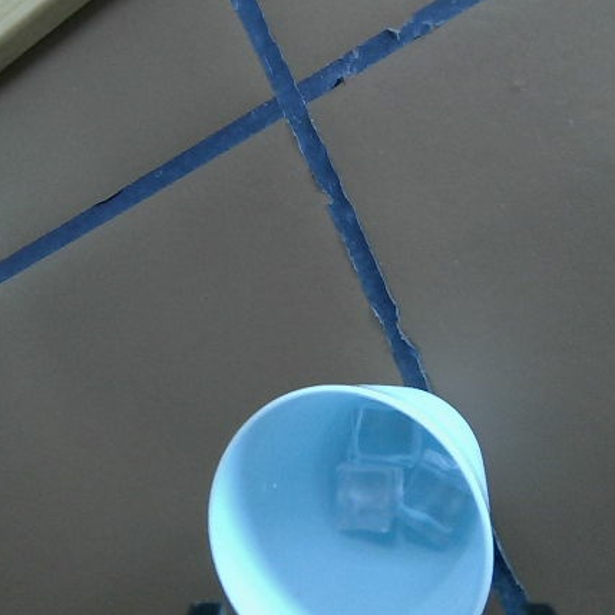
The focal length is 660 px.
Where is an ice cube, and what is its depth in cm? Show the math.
Position in the image: (370, 489)
Endpoints: (367, 530), (370, 463)
Apparent size = √((370 - 367)² + (530 - 463)²) = 67 px
Real size ≈ 2.3 cm
Distance from the camera = focal length · real size / apparent size = 660 · 2.3 / 67 = 22.7 cm
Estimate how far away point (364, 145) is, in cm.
26.2
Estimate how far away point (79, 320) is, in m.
0.30
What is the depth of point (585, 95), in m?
0.24
